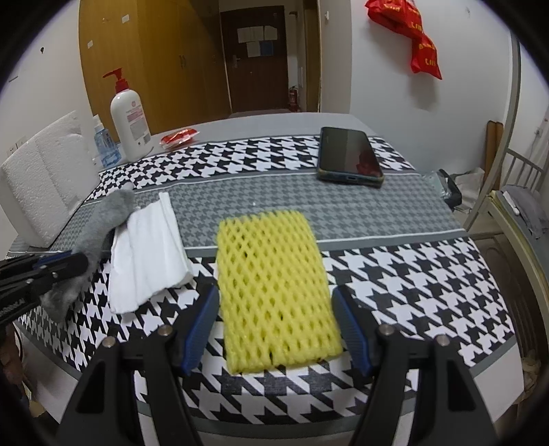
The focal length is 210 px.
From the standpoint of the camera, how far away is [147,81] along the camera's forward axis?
3.041ft

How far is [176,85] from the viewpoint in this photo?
132.1cm

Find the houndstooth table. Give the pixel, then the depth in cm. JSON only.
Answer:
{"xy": [412, 274], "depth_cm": 13.3}

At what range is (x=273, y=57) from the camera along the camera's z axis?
2.59 metres

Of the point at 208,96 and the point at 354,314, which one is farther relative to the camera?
the point at 208,96

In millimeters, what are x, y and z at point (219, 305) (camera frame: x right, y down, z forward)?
(-32, 41, 113)

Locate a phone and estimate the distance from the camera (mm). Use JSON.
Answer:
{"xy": [348, 156], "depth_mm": 237}

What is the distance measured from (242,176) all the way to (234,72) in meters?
3.76

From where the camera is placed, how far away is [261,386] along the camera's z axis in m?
0.09

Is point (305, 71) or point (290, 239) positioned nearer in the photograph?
point (290, 239)

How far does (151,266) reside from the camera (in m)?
0.14

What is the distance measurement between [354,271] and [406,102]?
1.40 meters

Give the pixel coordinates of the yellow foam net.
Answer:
[275, 285]

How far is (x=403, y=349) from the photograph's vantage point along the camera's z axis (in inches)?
2.33

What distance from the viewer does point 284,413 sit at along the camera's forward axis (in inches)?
3.16

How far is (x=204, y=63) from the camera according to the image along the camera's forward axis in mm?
1828

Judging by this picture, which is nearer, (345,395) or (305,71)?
(345,395)

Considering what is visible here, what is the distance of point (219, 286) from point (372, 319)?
0.09 metres

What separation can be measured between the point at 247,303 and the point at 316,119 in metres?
0.41

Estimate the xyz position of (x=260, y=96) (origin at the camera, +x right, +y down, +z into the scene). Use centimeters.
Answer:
(-25.4, -240.9, 313.5)
